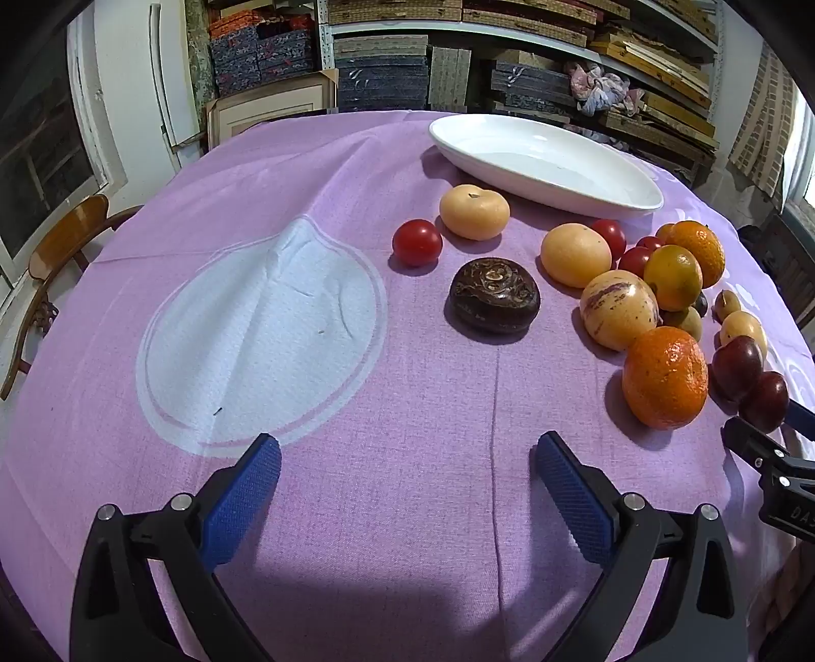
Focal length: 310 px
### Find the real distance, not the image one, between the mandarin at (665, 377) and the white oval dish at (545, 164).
Straight line: 0.30 m.

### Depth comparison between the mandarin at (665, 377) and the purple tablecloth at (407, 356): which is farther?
Looks like the purple tablecloth.

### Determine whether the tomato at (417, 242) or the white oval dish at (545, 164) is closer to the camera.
Closer: the tomato

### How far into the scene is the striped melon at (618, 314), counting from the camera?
Somewhere near 0.12 m.

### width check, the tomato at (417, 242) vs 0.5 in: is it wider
Yes

